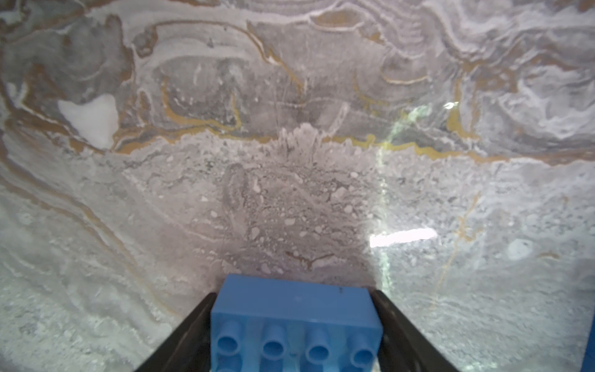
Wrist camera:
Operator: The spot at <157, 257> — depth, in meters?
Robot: It's roughly 0.091 meters from the lens.
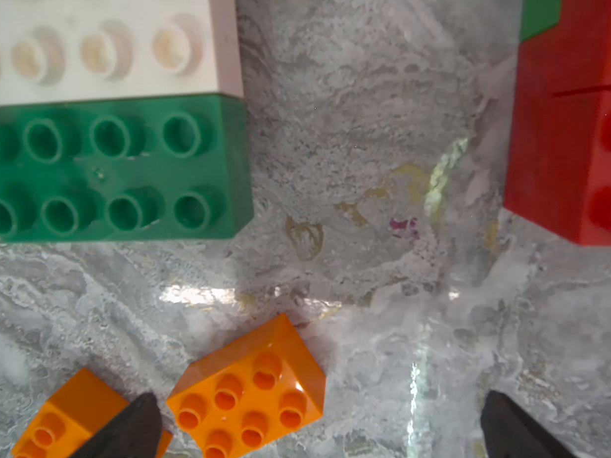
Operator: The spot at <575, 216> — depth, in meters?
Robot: It's roughly 0.074 meters from the lens.
